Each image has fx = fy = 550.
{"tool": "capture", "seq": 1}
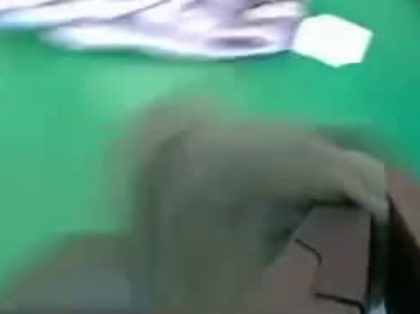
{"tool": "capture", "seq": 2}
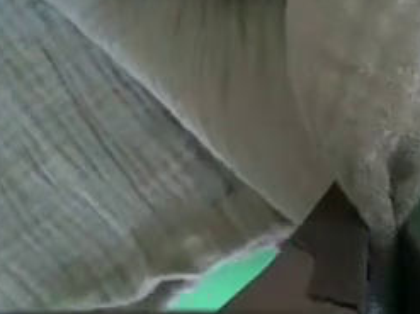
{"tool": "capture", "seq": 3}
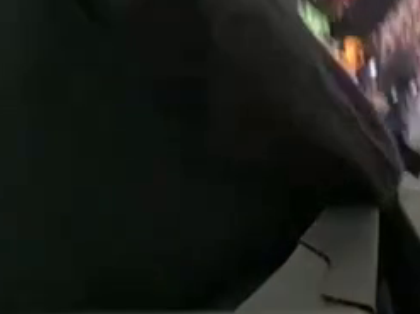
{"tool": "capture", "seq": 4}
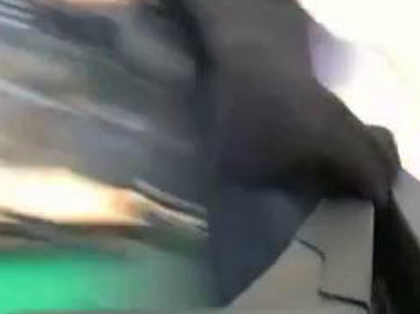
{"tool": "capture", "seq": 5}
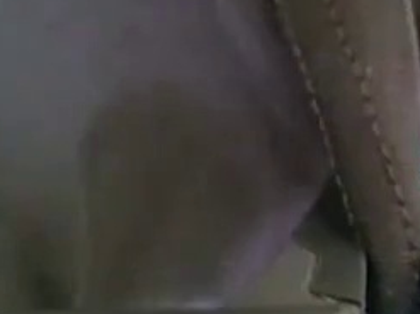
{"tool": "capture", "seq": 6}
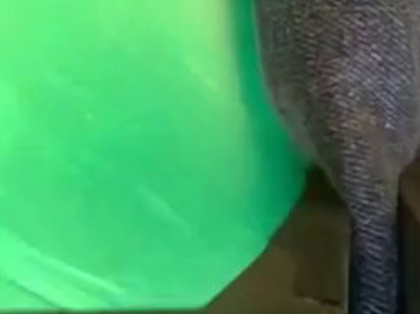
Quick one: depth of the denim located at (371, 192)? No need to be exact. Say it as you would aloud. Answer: Nine centimetres
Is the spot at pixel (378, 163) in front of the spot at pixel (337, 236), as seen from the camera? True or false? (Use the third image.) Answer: False
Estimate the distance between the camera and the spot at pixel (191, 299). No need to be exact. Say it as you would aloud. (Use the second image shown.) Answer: Twenty-four centimetres
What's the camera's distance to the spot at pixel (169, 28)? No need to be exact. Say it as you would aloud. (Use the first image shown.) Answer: Fifty-one centimetres
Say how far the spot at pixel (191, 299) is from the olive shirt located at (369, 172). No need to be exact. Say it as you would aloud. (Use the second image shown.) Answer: Sixteen centimetres
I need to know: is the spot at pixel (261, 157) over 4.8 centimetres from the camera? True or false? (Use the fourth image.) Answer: True
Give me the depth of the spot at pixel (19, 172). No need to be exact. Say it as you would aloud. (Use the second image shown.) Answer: Twenty-four centimetres
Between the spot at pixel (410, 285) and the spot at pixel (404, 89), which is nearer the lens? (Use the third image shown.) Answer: The spot at pixel (410, 285)
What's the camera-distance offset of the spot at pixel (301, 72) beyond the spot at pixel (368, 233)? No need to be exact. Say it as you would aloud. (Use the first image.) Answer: Forty-two centimetres
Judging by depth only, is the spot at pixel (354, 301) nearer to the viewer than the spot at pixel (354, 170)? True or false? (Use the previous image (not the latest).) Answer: True
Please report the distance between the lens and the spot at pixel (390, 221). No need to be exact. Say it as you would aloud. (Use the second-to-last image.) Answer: Eight centimetres
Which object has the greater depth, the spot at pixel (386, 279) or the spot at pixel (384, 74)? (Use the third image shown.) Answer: The spot at pixel (384, 74)
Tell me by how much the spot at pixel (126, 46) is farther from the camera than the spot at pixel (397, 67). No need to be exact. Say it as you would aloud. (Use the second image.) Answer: Thirteen centimetres
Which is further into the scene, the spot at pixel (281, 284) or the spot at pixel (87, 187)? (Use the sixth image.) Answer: The spot at pixel (87, 187)
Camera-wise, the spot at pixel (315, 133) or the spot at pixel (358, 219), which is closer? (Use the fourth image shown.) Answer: The spot at pixel (358, 219)
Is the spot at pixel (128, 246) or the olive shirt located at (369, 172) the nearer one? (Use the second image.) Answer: The olive shirt located at (369, 172)
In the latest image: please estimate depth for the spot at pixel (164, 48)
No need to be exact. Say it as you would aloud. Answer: Eleven centimetres
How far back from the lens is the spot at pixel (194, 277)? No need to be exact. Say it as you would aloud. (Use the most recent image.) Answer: Eleven centimetres
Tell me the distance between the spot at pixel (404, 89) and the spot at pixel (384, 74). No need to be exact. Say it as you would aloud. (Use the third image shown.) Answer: Eighteen centimetres
